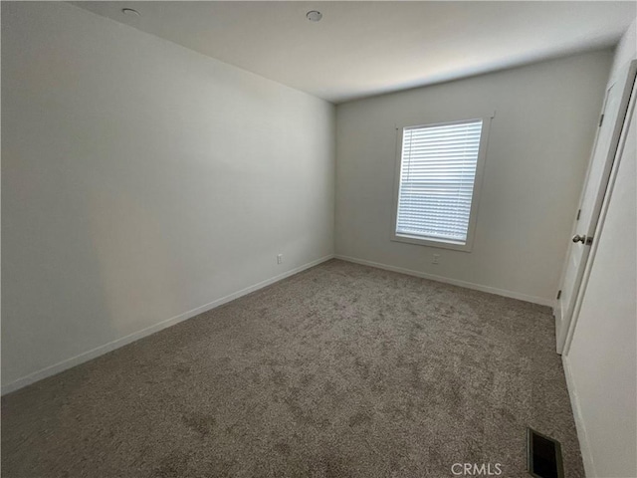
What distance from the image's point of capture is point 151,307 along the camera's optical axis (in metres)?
2.28

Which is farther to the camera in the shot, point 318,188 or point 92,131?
point 318,188

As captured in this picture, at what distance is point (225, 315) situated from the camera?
103 inches

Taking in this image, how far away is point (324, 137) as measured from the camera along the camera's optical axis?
381 centimetres

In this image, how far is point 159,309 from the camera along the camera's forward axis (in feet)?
7.68

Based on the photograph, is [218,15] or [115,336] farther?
[115,336]

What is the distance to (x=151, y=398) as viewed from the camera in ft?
5.31

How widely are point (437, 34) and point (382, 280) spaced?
8.57ft

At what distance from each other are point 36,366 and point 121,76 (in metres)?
2.13

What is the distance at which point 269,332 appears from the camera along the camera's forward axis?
2320 millimetres

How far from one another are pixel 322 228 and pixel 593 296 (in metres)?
3.09

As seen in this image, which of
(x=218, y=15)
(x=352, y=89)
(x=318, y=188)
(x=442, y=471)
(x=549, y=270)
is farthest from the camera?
(x=318, y=188)

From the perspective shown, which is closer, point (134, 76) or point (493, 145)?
point (134, 76)

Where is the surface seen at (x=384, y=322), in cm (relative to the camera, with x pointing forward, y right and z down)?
(247, 64, 81)

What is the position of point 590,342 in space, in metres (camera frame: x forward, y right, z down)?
(1.46, 1.55, 0.59)

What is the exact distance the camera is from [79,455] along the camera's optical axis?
1283 millimetres

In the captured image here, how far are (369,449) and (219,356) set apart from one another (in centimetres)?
127

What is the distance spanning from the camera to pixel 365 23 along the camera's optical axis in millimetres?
1787

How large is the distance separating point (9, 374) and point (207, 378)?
123 cm

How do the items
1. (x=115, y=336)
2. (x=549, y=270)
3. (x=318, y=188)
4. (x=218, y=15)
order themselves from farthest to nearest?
1. (x=318, y=188)
2. (x=549, y=270)
3. (x=115, y=336)
4. (x=218, y=15)

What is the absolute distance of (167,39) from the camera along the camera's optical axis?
2.06 meters

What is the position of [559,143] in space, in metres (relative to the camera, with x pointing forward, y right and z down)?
(2.45, 2.32, -0.91)

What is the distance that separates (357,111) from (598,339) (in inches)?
136
